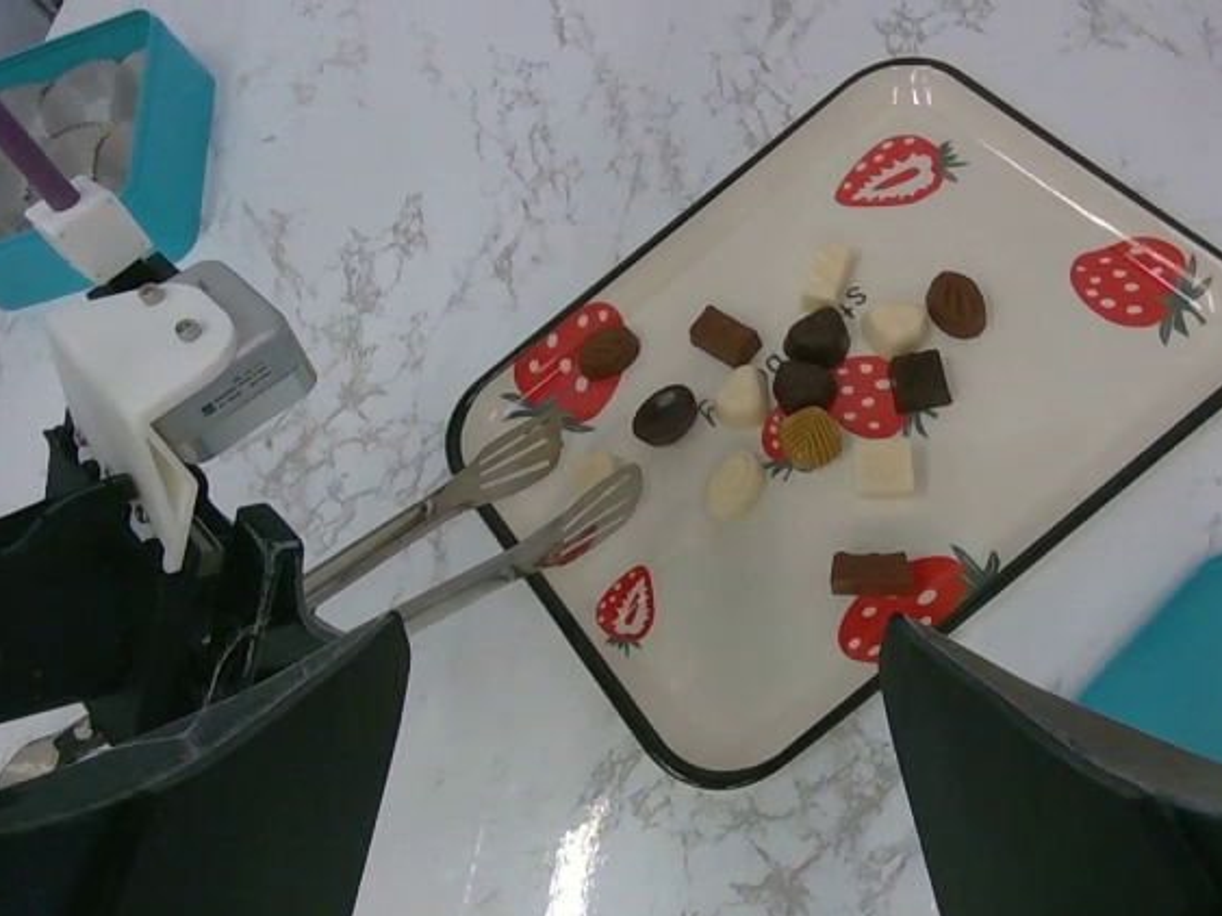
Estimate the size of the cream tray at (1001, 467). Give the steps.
Physical span: about 35.4 cm
Edges: (561, 628), (1114, 180)
Apparent span = sqrt((1114 - 561)^2 + (628 - 180)^2) = 712 px
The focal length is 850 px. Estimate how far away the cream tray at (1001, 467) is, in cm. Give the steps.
Distance from the camera = focal length * physical span / apparent span = 850 * 35.4 / 712 = 42.3 cm
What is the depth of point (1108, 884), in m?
0.076
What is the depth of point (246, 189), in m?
0.604
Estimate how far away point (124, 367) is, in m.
0.203
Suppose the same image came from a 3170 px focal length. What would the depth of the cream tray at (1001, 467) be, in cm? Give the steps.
Distance from the camera = focal length * physical span / apparent span = 3170 * 35.4 / 712 = 157.6 cm
